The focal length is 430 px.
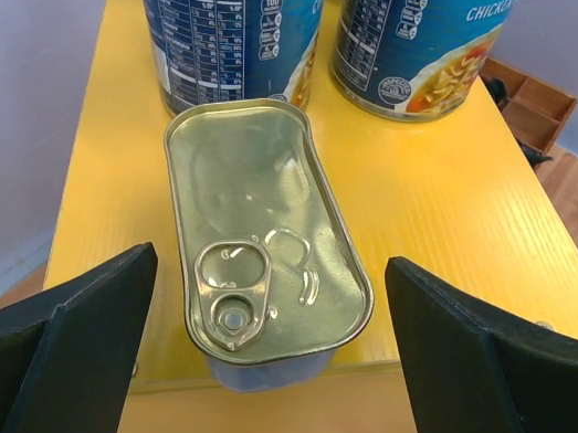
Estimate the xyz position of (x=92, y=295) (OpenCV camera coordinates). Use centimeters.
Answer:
(-4.5, 1.8, 9.7)

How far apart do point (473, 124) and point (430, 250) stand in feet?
0.305

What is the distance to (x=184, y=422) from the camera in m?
0.228

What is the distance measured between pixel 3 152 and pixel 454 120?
17.87 inches

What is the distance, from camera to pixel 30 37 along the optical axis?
0.402 metres

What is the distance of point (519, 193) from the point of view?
0.221 metres

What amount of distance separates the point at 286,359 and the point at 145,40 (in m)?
0.234

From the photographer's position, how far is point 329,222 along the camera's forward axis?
5.58 inches

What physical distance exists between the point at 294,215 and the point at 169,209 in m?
0.080

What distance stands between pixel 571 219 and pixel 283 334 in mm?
689

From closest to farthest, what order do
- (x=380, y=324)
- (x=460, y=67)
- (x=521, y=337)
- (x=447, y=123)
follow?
(x=521, y=337) → (x=380, y=324) → (x=460, y=67) → (x=447, y=123)

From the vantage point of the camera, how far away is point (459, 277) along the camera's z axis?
0.631ft

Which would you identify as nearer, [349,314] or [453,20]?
[349,314]

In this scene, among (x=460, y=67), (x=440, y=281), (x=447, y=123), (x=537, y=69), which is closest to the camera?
(x=440, y=281)

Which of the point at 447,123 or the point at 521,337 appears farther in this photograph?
the point at 447,123

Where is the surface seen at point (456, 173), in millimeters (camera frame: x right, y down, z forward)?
(87, -22, 226)

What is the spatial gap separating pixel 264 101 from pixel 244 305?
0.278 ft

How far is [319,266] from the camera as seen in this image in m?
0.132

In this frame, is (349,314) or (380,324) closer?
(349,314)

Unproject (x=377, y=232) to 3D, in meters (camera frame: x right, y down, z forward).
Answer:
(0.041, 0.007, 0.202)

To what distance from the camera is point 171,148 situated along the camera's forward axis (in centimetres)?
15.7

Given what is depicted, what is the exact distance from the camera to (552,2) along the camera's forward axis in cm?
68.7

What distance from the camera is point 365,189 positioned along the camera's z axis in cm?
21.5
